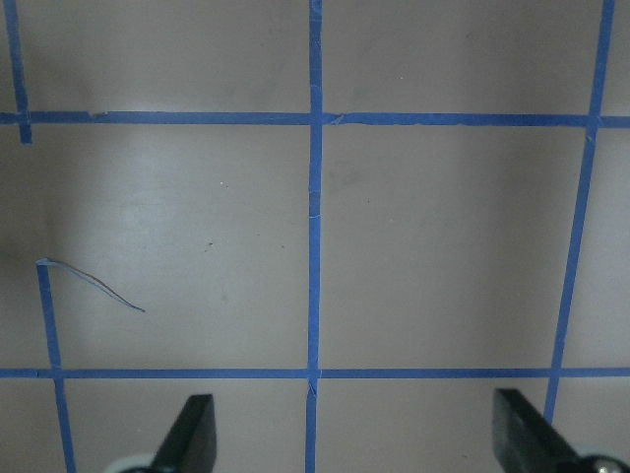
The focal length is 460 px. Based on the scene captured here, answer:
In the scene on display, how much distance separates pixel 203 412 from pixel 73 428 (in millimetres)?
414

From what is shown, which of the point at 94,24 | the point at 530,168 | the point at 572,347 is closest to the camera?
the point at 94,24

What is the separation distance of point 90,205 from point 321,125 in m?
0.214

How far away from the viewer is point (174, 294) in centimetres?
42.4

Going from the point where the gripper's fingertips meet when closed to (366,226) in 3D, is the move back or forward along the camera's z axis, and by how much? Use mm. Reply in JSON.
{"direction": "forward", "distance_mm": 251}

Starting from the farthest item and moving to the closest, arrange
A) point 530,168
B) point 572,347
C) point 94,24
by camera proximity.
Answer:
point 572,347 > point 530,168 > point 94,24

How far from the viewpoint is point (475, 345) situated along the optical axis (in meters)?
0.443

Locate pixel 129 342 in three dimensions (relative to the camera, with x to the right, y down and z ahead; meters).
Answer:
(-0.179, 0.101, 0.436)

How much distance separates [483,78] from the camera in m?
0.382

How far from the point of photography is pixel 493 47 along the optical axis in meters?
0.376

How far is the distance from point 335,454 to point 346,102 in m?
0.347

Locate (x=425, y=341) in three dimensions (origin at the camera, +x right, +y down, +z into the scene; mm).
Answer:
(105, 101, 441)

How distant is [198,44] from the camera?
37.1 cm

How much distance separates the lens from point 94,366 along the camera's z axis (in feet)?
1.448

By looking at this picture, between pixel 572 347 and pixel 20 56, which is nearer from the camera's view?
pixel 20 56

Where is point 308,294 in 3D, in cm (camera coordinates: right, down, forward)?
(-0.8, 5.4, 42.7)

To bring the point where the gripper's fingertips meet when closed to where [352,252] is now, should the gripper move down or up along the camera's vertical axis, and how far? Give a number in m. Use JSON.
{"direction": "up", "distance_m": 0.043}

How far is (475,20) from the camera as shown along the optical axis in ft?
1.215

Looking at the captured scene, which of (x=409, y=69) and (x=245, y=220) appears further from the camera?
(x=245, y=220)

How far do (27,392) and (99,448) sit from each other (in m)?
0.091

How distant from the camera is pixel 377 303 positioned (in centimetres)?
43.0

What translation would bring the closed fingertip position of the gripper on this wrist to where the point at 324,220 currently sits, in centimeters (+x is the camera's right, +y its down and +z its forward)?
(-0.5, -7.2, 24.9)

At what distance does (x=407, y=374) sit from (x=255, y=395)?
151mm

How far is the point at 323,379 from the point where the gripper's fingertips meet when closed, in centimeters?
30.1

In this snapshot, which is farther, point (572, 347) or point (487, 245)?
point (572, 347)

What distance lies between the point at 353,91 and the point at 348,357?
246mm

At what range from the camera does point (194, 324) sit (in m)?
0.432
